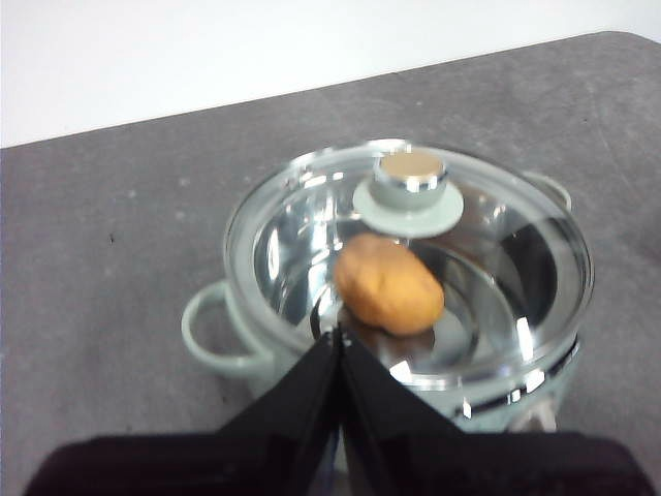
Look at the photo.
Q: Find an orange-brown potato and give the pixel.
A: (389, 282)
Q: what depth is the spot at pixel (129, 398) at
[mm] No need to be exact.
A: 398
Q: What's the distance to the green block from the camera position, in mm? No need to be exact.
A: green block not found
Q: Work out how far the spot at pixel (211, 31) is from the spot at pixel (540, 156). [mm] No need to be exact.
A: 511
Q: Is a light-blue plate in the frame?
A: no
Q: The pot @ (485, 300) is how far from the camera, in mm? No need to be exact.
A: 395
